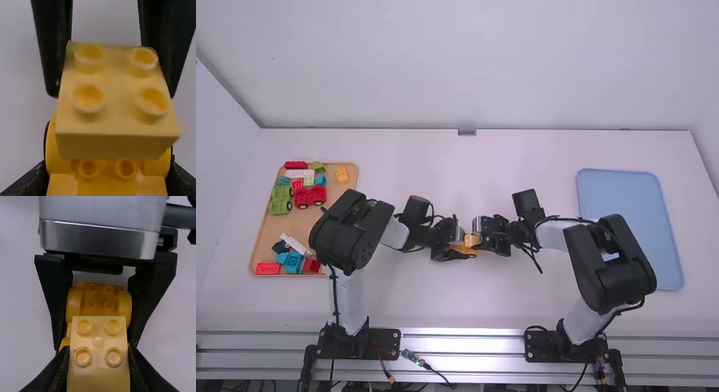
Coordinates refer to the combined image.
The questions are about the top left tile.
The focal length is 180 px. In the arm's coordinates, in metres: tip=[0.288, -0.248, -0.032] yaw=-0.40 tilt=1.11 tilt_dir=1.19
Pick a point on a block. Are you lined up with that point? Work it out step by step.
Block: at (116, 101)
Where the gripper would land if lowered straight down: (104, 171)
Gap right in the picture ~ 0.005 m
Gap up in the picture ~ 0.001 m
Picture right, in the arm's axes = (cos(yaw), sin(yaw)) = (cos(-0.40), sin(-0.40)) = (0.921, -0.389)
Picture up, in the arm's axes = (-sin(yaw), cos(yaw)) = (0.389, 0.921)
Move = gap right * picture right + gap up * picture up = 0.005 * (0.921, -0.389) + 0.001 * (0.389, 0.921) = (0.005, -0.001) m
Target = tip + move = (0.288, -0.248) + (0.005, -0.001) = (0.293, -0.249) m
Length of the move = sqrt(0.005**2 + (-0.001)**2) = 0.005 m
Lined up (within 0.02 m)? 0.005 < 0.02, so yes
